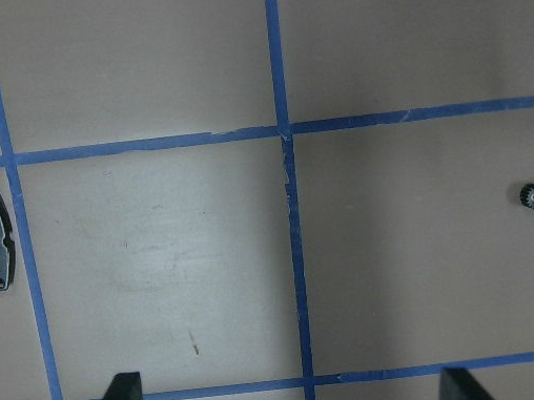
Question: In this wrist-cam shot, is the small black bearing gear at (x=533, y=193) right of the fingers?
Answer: Yes.

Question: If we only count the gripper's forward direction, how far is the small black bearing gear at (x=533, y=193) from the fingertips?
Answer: Around 272 millimetres.

